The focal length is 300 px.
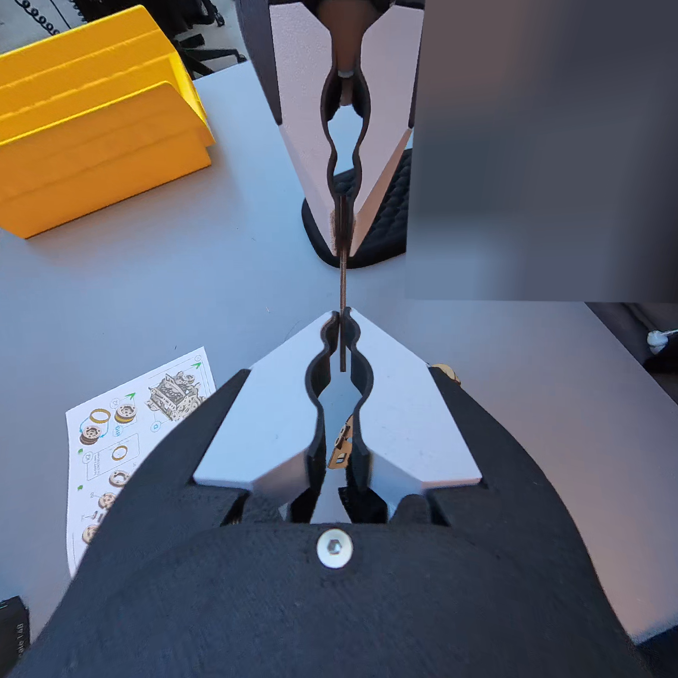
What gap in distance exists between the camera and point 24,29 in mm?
2688

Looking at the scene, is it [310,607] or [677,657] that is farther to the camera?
[677,657]

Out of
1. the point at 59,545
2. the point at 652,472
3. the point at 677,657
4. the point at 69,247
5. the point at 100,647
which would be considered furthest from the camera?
the point at 69,247

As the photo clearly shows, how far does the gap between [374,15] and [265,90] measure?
0.204 feet

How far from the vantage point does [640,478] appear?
0.688 ft

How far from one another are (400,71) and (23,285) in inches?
18.67

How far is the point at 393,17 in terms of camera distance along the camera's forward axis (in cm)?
12.3

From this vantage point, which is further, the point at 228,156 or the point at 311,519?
the point at 228,156

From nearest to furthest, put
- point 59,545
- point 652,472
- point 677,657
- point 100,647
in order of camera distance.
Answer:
point 100,647
point 677,657
point 652,472
point 59,545

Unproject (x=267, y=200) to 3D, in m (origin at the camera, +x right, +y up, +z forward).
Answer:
(-0.087, 0.170, 0.372)

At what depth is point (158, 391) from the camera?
0.946ft

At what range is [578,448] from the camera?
0.22 m

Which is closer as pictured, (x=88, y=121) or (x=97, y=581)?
(x=97, y=581)

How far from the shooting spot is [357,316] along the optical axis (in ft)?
0.40

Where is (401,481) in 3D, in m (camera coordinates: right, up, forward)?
(0.014, -0.031, 0.065)

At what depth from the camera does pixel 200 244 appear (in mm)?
358

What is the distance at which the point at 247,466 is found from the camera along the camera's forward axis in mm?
68

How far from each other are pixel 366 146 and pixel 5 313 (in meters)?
0.46

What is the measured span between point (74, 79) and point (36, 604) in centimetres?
61.6

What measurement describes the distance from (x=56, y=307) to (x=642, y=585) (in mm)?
572

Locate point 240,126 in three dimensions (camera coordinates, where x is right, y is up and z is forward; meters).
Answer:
(-0.142, 0.309, 0.440)

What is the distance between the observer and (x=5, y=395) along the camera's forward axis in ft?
1.02

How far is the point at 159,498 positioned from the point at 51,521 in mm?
303
